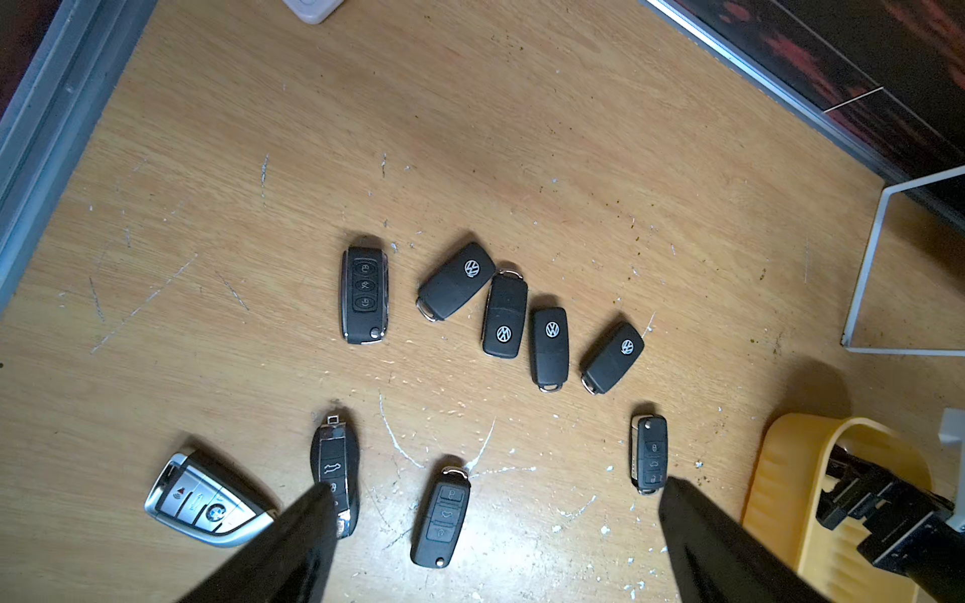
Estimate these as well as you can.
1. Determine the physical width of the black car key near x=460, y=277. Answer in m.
0.033 m
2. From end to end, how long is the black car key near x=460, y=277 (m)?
0.069 m
